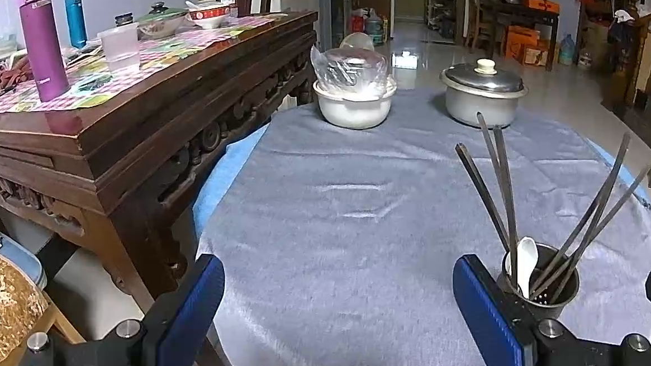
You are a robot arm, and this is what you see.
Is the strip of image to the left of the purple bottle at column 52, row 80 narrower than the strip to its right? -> Yes.
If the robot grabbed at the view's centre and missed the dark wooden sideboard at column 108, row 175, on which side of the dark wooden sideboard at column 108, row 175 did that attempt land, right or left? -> Right.
